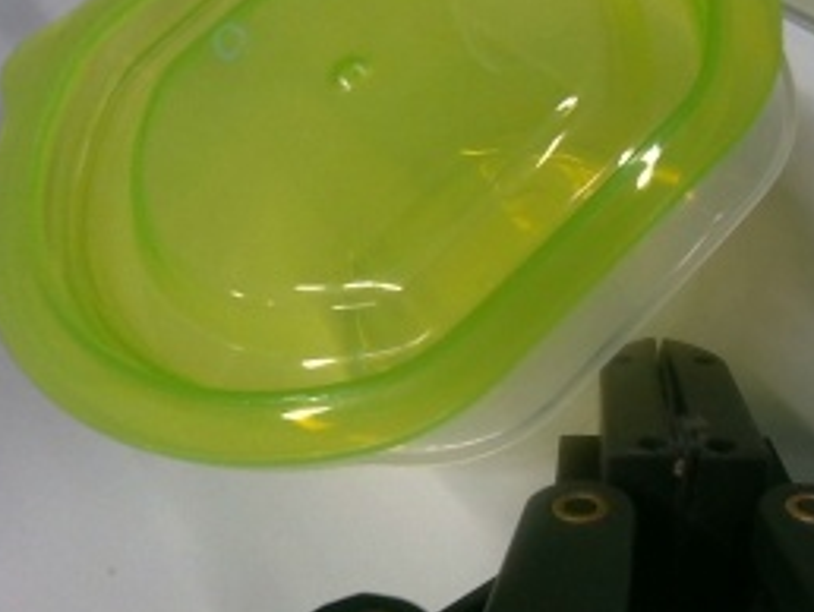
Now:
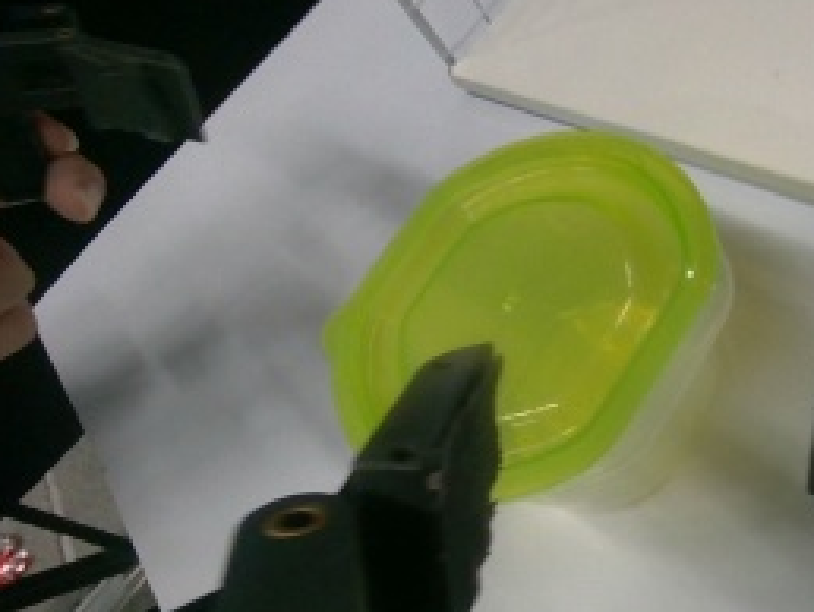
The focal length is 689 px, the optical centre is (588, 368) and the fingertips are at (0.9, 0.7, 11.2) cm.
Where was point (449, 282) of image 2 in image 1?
[260, 30]
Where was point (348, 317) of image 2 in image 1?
[64, 43]
